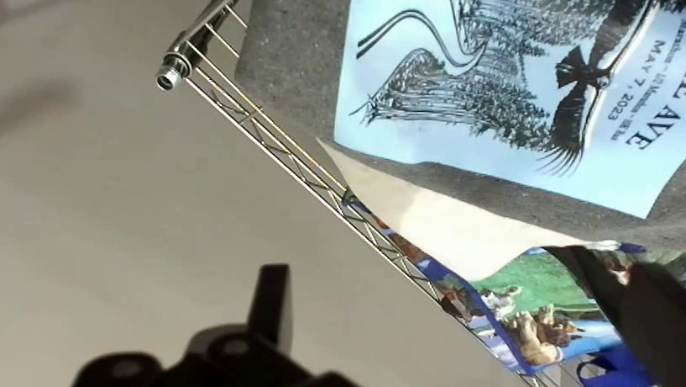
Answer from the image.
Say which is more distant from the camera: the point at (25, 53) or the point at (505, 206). The point at (25, 53)
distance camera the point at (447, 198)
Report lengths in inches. 19.6 inches
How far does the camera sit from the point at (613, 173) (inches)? 16.3 inches
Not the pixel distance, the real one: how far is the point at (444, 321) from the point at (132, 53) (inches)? 26.9 inches
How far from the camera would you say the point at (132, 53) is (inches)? 37.4 inches
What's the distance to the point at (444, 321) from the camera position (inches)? 43.0 inches
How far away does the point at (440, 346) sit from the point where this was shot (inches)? 41.9 inches
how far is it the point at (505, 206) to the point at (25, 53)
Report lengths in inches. 27.6 inches
